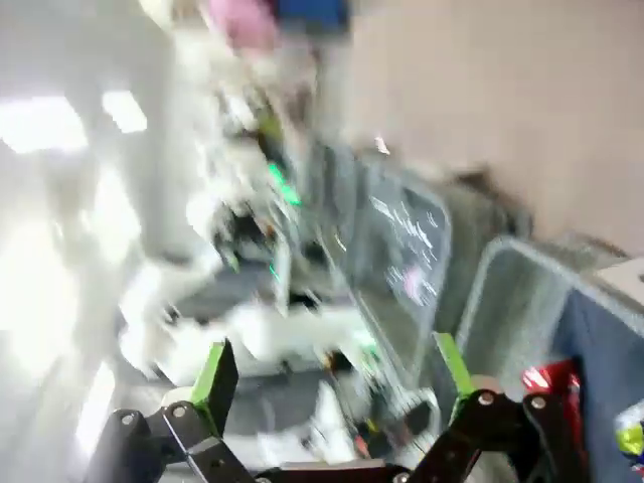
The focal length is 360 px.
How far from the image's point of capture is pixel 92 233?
288.0 centimetres

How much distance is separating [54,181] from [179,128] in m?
3.370

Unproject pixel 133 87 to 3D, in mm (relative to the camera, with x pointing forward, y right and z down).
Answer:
(3584, -2212, -1888)

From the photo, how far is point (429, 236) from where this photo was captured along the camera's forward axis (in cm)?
52.1

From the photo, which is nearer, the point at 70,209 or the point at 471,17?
the point at 471,17

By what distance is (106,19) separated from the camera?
2.519 m

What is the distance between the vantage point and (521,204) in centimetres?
34.1

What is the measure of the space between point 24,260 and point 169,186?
3.892 meters

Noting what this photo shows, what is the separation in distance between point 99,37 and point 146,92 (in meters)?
1.619

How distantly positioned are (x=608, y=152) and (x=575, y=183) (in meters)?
0.047

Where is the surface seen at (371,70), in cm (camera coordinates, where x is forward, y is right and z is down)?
(75.9, 11.1, -40.3)

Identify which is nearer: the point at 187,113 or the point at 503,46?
the point at 503,46

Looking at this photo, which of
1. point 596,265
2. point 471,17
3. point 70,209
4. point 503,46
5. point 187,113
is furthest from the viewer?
point 187,113

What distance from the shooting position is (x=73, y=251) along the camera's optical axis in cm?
251.6

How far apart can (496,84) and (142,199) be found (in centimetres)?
472.9

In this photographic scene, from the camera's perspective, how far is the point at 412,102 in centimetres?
58.3

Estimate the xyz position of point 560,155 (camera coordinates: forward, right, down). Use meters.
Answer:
(0.282, 0.222, -0.087)

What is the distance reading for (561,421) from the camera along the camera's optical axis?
78mm

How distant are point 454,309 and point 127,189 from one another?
4239 millimetres

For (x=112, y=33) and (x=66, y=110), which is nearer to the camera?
(x=66, y=110)

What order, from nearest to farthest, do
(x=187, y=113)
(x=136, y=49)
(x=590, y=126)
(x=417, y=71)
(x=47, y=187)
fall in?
1. (x=590, y=126)
2. (x=417, y=71)
3. (x=47, y=187)
4. (x=136, y=49)
5. (x=187, y=113)

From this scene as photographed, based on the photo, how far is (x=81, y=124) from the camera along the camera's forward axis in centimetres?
249.2

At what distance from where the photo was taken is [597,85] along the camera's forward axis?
228 mm
